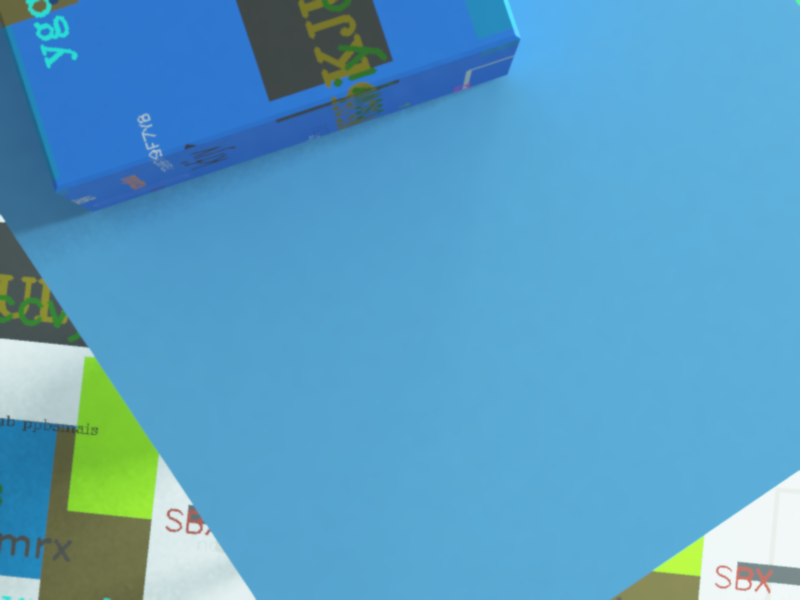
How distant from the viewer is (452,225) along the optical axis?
1.043 ft

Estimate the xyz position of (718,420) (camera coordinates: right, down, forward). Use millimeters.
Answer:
(65, 25, 316)

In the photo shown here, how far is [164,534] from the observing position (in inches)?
36.13

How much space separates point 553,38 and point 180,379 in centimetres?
10.4

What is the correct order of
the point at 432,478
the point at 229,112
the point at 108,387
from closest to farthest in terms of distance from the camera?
the point at 229,112, the point at 432,478, the point at 108,387

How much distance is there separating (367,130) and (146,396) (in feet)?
0.232

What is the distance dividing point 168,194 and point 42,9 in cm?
5.0

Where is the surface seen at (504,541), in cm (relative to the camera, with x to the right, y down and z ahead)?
(2.1, 4.9, 31.5)

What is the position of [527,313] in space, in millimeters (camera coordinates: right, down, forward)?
(26, 3, 317)

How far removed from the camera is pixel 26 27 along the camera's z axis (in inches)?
11.14

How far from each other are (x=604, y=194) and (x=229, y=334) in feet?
0.269

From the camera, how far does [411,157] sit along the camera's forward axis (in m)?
0.319

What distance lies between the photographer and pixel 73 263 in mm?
317

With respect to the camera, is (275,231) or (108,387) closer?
(275,231)

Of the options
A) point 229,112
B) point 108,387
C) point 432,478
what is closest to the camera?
point 229,112

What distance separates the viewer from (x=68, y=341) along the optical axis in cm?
92.3

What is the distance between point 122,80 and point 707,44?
0.121 metres

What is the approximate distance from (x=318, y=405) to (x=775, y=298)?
96 millimetres

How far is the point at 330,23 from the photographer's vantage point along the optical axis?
283mm

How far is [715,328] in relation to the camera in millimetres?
317

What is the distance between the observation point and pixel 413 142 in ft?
1.046

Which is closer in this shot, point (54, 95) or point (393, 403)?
point (54, 95)

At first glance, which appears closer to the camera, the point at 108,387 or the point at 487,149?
the point at 487,149
